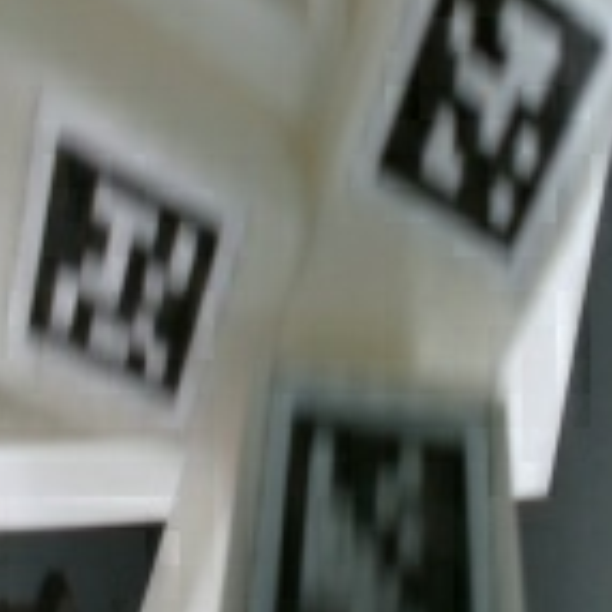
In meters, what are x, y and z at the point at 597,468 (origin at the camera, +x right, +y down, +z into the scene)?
(0.109, 0.034, 0.253)

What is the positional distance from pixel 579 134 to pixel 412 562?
1.38 inches

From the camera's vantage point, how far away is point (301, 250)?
86mm

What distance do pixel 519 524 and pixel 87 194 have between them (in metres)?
0.22

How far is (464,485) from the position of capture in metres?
0.08

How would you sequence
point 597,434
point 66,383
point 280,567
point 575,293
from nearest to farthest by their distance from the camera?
1. point 280,567
2. point 66,383
3. point 575,293
4. point 597,434

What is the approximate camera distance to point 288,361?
0.302 ft

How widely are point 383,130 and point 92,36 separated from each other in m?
0.03

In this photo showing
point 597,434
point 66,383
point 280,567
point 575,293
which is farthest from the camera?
point 597,434

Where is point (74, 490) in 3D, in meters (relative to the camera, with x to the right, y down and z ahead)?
(-0.069, 0.031, 0.206)

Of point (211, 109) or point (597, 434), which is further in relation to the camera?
point (597, 434)

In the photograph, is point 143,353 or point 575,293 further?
point 575,293

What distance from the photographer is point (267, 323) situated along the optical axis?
90 mm

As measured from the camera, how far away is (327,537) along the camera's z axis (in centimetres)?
7.4

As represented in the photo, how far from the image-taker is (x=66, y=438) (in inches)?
7.86

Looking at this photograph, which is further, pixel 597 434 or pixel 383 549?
pixel 597 434

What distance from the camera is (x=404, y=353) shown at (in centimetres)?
9.2

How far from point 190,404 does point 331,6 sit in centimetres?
3.7

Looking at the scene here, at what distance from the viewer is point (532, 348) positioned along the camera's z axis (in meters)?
0.19

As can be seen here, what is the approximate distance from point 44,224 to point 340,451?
39 mm

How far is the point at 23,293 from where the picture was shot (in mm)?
87

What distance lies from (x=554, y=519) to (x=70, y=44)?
232 millimetres

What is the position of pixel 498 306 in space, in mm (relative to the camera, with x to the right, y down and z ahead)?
(26, 0, 90)
